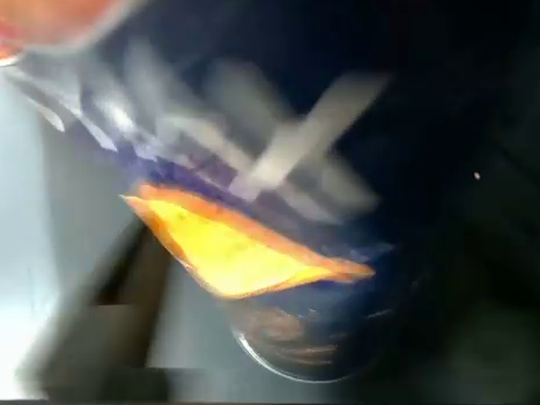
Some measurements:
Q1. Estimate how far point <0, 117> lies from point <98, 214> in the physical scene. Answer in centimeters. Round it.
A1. 11 centimeters

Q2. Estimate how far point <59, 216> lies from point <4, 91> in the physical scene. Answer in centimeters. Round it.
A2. 12 centimeters

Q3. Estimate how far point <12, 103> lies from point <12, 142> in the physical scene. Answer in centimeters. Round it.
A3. 4 centimeters

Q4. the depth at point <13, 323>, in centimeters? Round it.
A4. 15 centimeters

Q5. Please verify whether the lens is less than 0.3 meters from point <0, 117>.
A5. yes

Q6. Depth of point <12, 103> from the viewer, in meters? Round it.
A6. 0.23 meters

